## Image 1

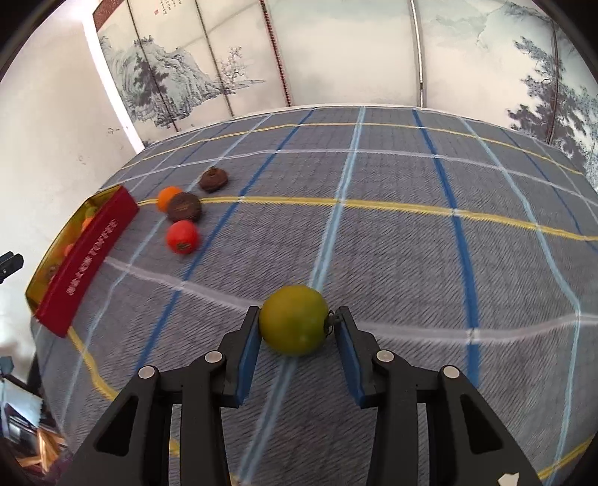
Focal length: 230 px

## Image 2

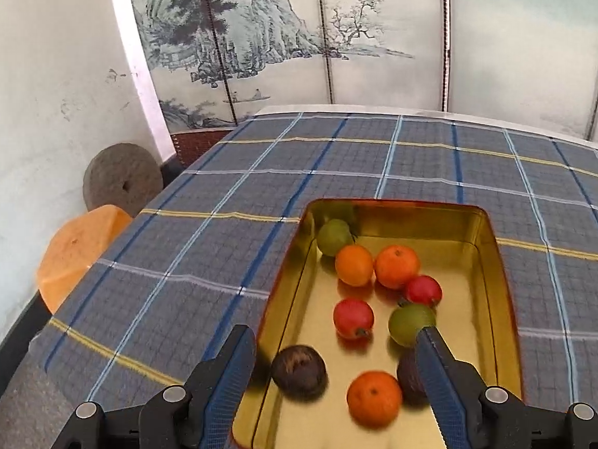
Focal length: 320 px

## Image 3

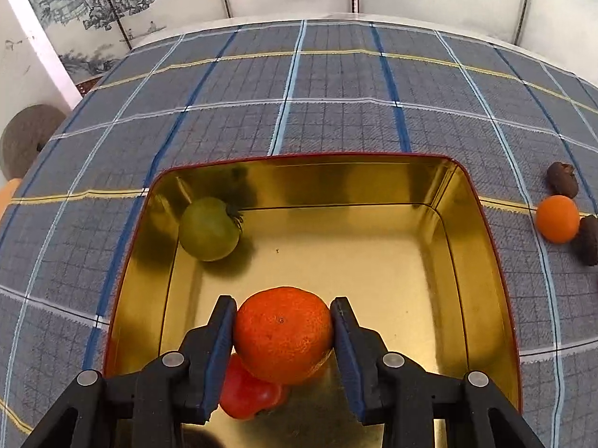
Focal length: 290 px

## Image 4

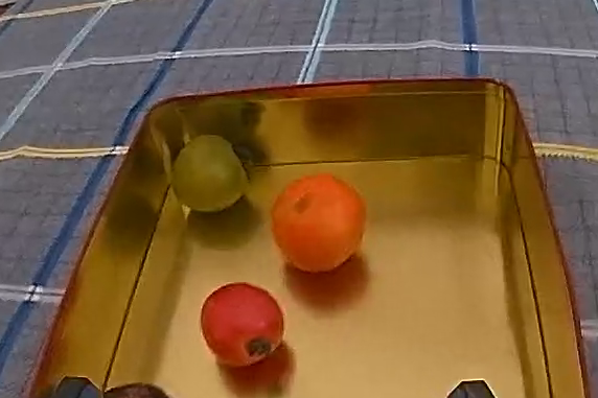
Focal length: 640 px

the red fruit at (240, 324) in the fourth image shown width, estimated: 31 mm.
